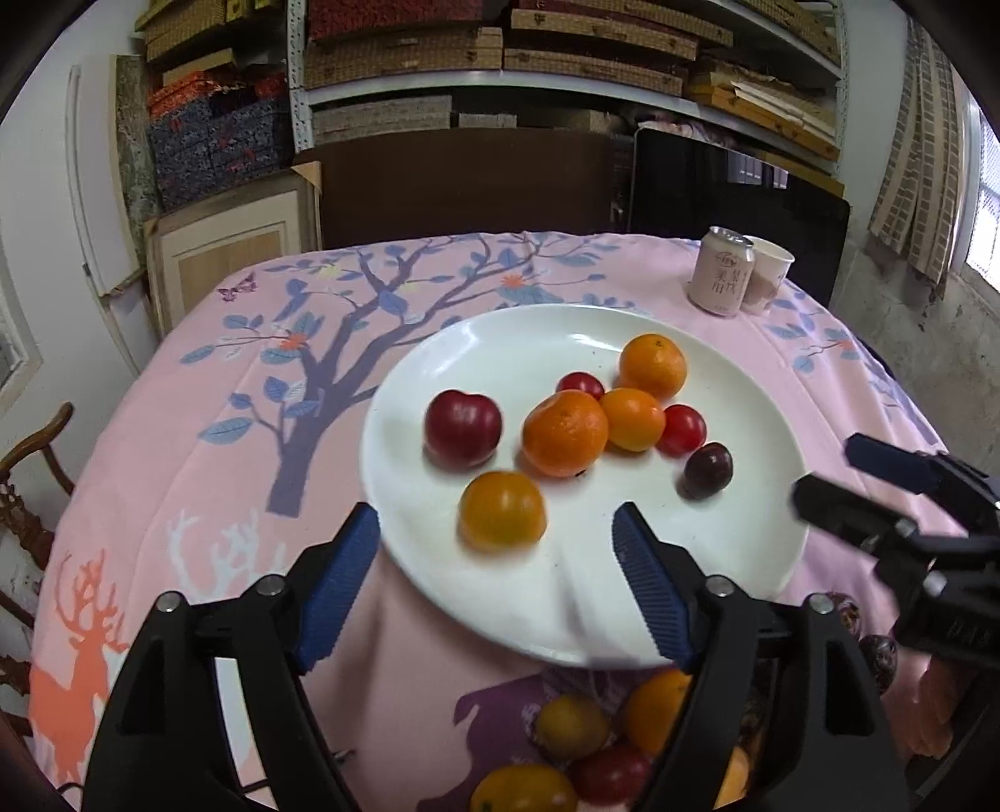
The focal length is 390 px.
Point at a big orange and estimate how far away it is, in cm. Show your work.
Location: (637, 421)
Endpoints: (626, 388), (643, 451)
Span in pixels = √((643 - 626)² + (451 - 388)²) = 65 px
Actual span ≈ 3.6 cm
Distance from the camera = focal length × actual span / span in pixels = 390 × 3.6 / 65 = 21.6 cm
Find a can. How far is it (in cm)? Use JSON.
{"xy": [724, 266], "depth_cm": 33.0}
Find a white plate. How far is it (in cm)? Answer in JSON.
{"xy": [557, 601], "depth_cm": 15.3}
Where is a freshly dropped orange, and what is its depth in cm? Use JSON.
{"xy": [650, 362], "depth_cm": 22.8}
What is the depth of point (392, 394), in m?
0.217
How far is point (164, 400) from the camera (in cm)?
24.3
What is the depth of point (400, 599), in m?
0.161
